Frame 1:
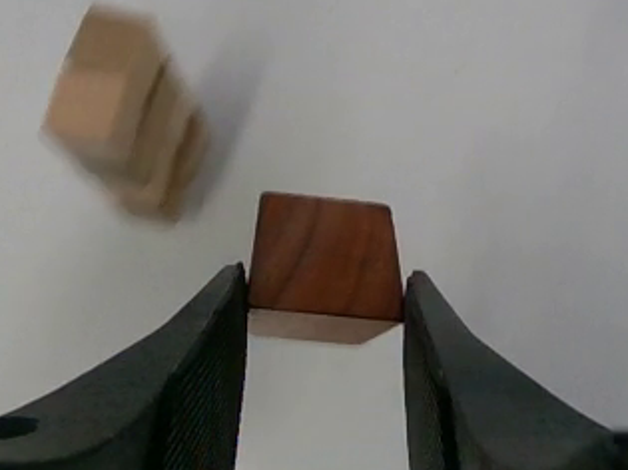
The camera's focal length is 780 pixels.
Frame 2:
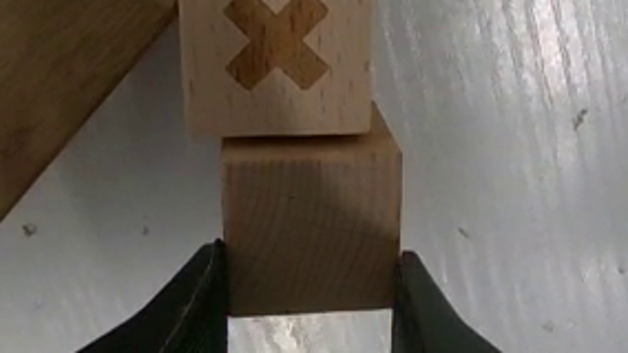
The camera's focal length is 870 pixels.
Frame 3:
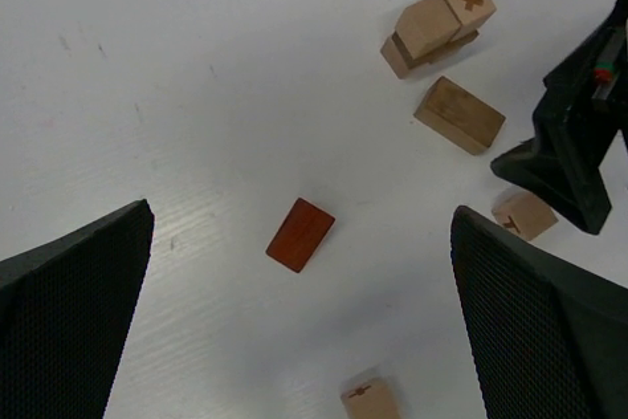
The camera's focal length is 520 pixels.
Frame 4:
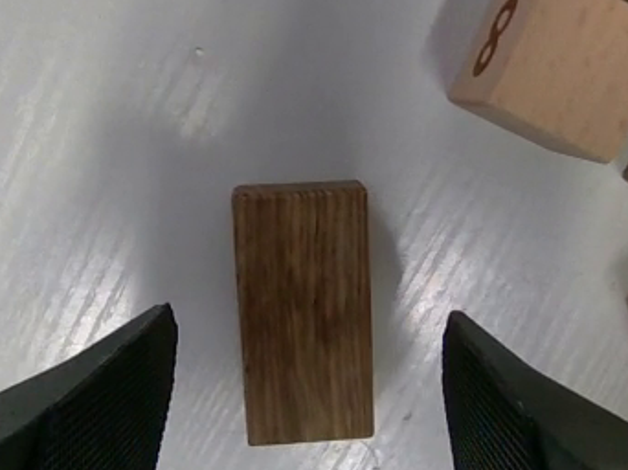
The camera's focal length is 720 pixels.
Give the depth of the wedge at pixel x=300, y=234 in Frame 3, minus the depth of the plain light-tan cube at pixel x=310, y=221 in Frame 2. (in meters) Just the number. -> 0.226
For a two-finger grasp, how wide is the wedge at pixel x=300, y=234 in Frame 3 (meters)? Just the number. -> 0.030
